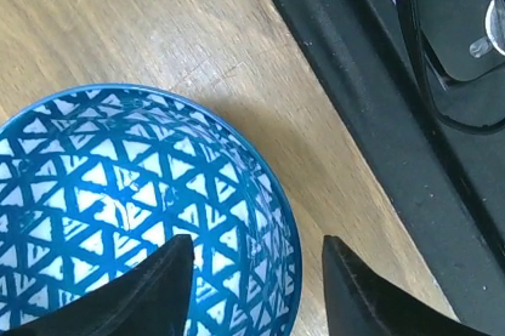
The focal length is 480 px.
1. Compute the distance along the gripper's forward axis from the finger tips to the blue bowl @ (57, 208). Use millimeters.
21 mm
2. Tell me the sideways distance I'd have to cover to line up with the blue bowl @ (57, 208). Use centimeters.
left by 7.2 cm
